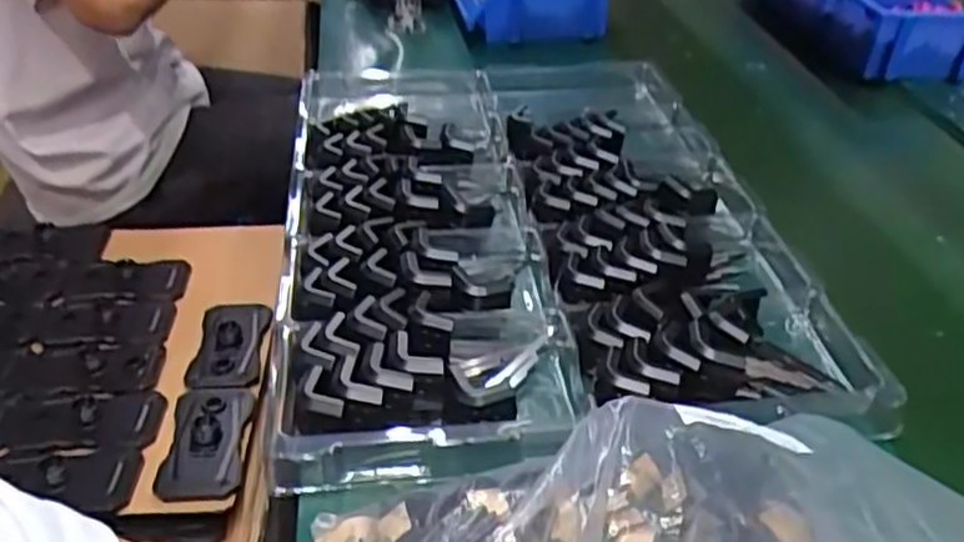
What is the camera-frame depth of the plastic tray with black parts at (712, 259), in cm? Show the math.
Edge pixels: (486, 71), (900, 431)
True span across the line of sight ~ 42.0 cm
Span in pixels = sqrt((900 - 486)**2 + (431 - 71)**2) = 549 px
Focal length ~ 820 px
Distance = focal length * true span / span in pixels = 820 * 42.0 / 549 = 62.7 cm
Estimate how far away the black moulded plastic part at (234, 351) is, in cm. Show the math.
Edge pixels: (186, 386), (269, 308)
True span across the line of sight ~ 9.9 cm
Span in pixels = sqrt((269 - 186)**2 + (386 - 308)**2) = 114 px
Distance = focal length * true span / span in pixels = 820 * 9.9 / 114 = 71.2 cm
